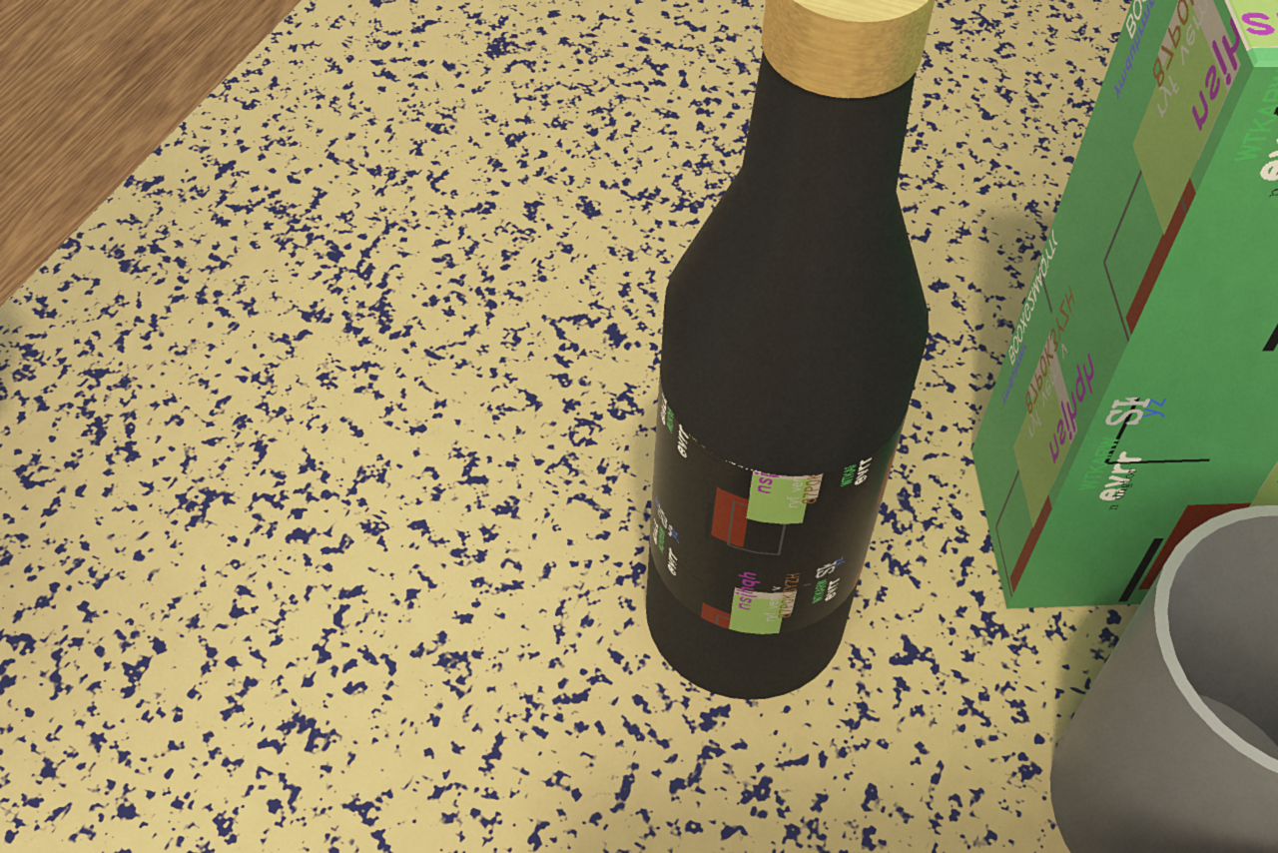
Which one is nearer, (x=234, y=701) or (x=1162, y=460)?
(x=1162, y=460)

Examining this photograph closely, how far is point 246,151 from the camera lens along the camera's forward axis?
0.561m

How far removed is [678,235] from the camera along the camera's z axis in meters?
0.542

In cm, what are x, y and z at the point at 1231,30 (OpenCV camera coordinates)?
(11.6, -7.7, 29.4)

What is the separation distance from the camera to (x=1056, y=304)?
402 millimetres

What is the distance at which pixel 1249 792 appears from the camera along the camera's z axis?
333mm

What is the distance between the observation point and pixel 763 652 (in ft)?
1.352

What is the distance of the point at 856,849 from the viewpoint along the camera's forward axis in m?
0.410

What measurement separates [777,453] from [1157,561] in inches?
6.27

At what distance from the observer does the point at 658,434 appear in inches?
14.67

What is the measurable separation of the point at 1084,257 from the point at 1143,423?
0.145ft

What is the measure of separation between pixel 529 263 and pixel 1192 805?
0.287 metres

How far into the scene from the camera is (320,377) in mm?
500

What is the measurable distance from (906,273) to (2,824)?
0.927ft

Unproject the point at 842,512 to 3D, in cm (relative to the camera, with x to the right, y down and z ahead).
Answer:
(4.9, 2.1, 36.1)

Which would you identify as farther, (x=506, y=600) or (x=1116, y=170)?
(x=506, y=600)

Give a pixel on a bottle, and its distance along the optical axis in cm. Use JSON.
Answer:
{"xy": [789, 359], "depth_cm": 31.6}

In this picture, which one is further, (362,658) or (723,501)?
(362,658)
